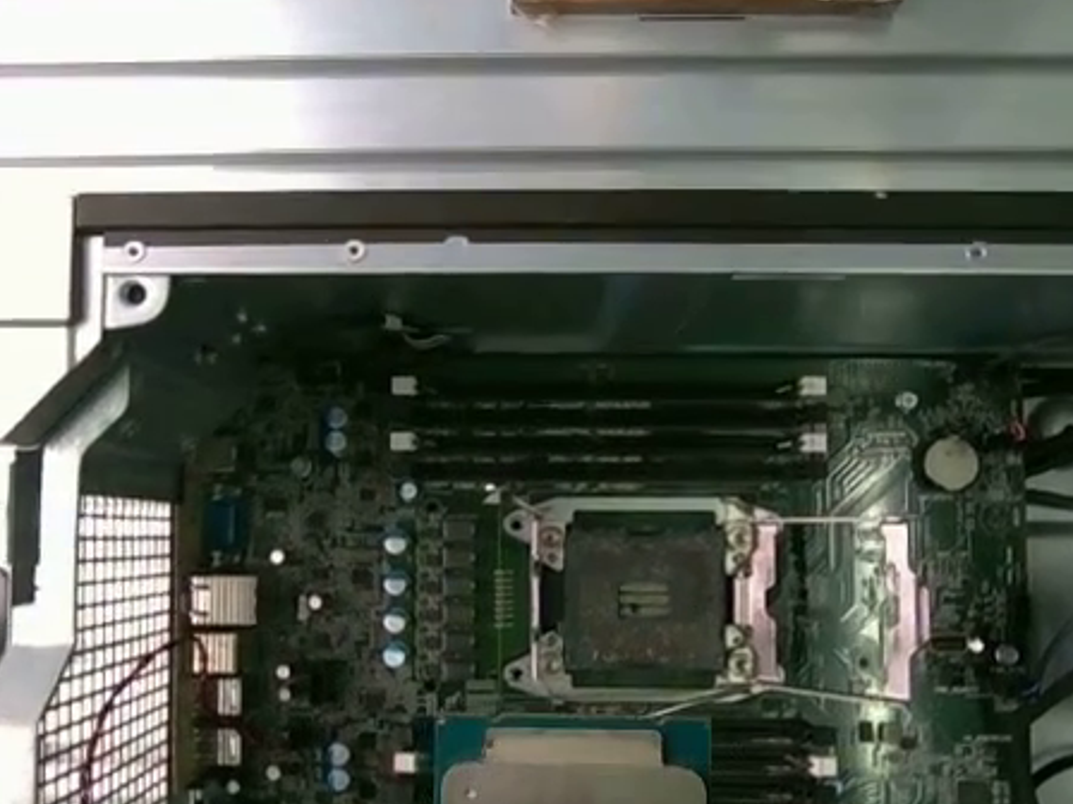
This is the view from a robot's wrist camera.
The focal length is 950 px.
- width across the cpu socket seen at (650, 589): 85 millimeters
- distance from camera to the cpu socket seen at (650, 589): 352 millimeters
